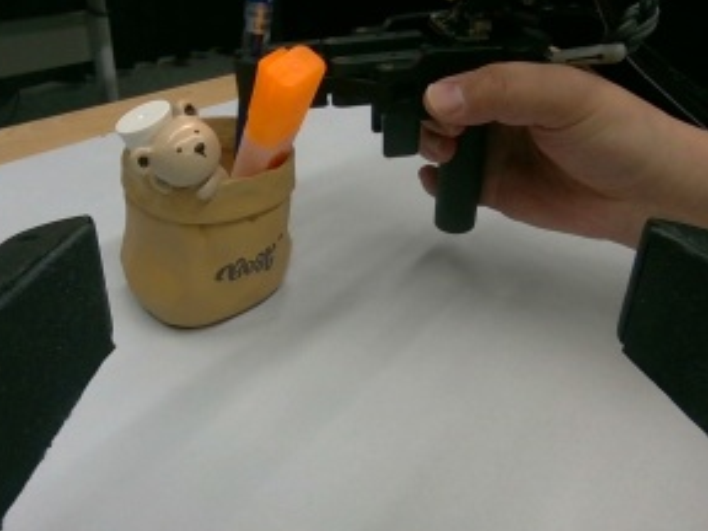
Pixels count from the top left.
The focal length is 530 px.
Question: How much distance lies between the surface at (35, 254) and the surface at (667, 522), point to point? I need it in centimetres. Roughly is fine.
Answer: about 23 centimeters

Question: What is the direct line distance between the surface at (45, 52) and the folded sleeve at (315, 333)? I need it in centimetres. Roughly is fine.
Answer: no folded sleeve in view

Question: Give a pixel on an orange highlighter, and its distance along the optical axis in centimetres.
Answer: (279, 106), 20 centimeters

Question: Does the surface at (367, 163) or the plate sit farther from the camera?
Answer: not in the image

